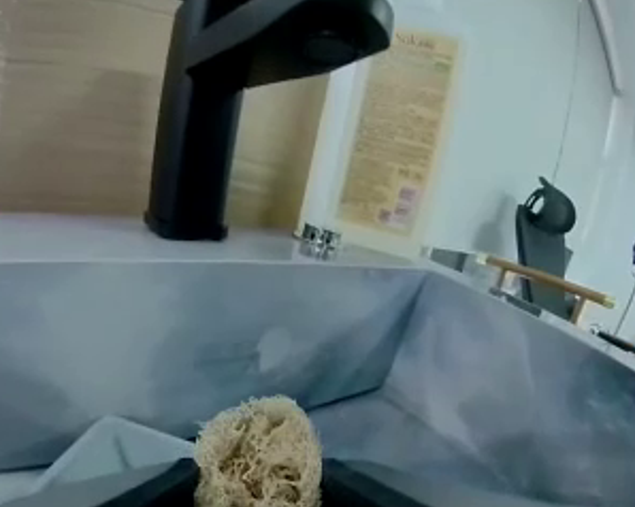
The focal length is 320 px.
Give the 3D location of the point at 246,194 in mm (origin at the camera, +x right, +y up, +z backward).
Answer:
(-69, 59, -314)

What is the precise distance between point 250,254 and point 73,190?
0.163 m

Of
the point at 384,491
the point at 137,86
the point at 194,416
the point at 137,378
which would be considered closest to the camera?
the point at 384,491

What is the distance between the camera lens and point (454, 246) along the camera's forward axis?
1095 millimetres

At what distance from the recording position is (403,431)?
0.857ft

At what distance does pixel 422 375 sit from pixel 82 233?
30.1 cm

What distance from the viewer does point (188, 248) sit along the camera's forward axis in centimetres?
17.3

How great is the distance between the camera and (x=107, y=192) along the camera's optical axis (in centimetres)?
23.2

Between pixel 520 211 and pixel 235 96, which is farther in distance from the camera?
pixel 520 211

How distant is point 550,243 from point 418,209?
1.185 metres

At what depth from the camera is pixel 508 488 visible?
0.208 meters

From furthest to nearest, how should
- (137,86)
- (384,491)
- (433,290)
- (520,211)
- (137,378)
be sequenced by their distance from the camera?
(520,211) > (433,290) > (137,86) > (137,378) > (384,491)

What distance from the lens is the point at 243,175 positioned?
1.008ft

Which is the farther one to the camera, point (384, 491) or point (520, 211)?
point (520, 211)

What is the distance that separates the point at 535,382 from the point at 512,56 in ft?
4.114

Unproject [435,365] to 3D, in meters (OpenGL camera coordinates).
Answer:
(0.111, -0.099, -0.281)

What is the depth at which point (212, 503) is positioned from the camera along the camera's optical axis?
0.070 m

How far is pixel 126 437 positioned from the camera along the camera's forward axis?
14.1 centimetres

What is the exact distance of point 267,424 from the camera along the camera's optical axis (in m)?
0.094

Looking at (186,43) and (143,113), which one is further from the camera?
(143,113)

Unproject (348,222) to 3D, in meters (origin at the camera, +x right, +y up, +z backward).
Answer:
(0.029, 0.029, -0.304)

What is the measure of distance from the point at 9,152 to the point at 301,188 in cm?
27.5

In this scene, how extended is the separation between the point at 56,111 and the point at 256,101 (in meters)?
0.175
